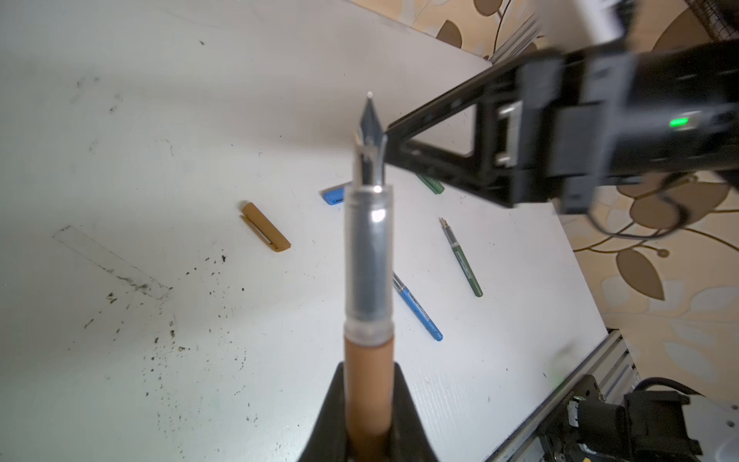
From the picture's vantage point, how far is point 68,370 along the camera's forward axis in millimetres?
176

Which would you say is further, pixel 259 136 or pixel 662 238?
pixel 662 238

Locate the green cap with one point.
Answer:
(431, 183)

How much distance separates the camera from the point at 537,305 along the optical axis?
46.7 cm

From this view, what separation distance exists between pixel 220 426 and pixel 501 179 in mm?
264

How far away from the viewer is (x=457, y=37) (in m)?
0.66

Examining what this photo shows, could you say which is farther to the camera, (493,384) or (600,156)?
(493,384)

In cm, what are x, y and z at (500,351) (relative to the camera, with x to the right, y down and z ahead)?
(19.7, 17.0, 38.5)

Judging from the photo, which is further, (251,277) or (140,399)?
(251,277)

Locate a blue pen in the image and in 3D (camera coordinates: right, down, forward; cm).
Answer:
(418, 308), at (6.2, 9.3, 32.6)

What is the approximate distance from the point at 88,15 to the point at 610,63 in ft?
1.39

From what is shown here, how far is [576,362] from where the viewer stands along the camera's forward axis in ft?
1.55

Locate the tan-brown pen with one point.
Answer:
(368, 360)

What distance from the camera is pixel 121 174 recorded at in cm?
22.5

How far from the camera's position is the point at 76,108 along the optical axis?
0.22m

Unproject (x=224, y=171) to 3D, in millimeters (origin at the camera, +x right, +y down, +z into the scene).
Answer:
(-150, -57, 269)

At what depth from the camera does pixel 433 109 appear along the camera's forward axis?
13.8cm

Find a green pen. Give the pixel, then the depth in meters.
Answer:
[462, 258], 0.396 meters

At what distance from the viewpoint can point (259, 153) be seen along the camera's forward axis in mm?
295

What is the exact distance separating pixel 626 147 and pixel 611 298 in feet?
2.27

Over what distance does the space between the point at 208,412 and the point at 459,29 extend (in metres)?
0.82
